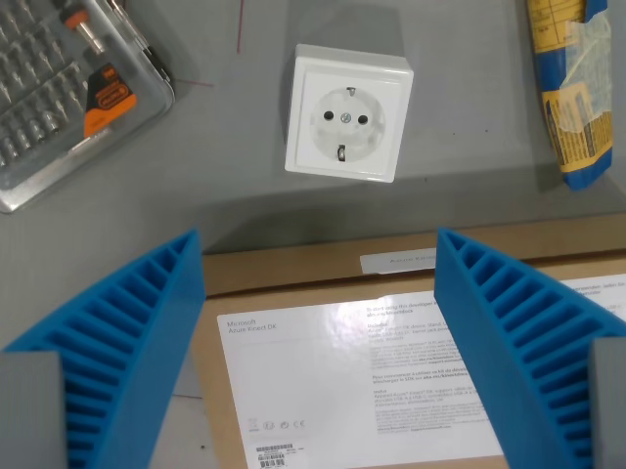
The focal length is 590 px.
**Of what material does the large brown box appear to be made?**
The large brown box appears to be made of cardboard.

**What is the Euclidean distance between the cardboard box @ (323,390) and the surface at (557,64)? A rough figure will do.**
231 millimetres.

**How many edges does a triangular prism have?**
A triangular prism has nine edges.

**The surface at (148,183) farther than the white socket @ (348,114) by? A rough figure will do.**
51 millimetres.

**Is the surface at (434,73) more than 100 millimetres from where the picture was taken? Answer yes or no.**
Yes.

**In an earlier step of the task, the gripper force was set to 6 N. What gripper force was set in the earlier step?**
6 N

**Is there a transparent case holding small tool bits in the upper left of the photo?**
Yes, a transparent case holding small tool bits is visible in the upper left.

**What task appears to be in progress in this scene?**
Possibly approaching objects for grasping

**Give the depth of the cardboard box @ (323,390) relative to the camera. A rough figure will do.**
370 millimetres.

